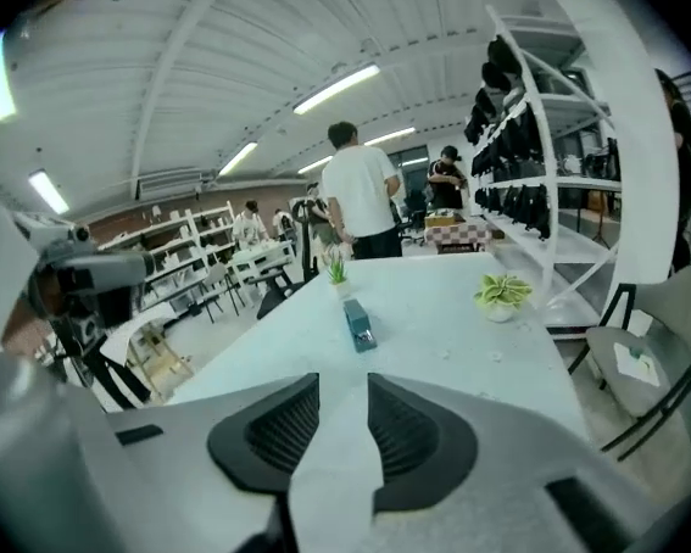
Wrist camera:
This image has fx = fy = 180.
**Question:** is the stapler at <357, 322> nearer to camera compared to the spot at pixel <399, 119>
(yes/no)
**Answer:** Yes

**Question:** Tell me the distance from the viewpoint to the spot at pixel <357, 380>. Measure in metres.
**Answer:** 0.24 metres

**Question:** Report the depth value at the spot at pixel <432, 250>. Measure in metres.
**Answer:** 3.22 metres

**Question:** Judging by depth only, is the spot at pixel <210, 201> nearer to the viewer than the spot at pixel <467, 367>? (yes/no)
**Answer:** No

